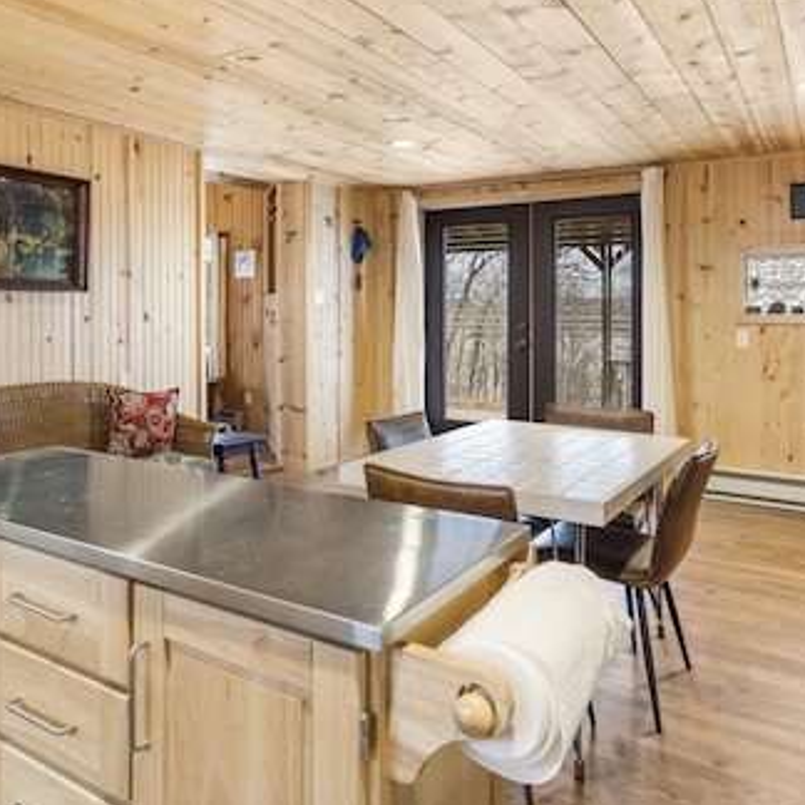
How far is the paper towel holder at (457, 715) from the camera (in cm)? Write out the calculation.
Opposite edges: (411, 643), (411, 784)
Actual span ≈ 16.4 cm
Apparent span = 784 − 643 = 141 px
Focal length ≈ 770 px
Depth = focal length × actual span ÷ apparent span = 770 × 16.4 ÷ 141 = 89.6 cm
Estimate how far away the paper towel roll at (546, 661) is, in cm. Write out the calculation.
Opposite edges: (585, 566), (481, 767)
Actual span ≈ 27.0 cm
Apparent span = √((585 − 481)² + (767 − 566)²) = 226 px
Depth = focal length × actual span ÷ apparent span = 770 × 27.0 ÷ 226 = 92.0 cm
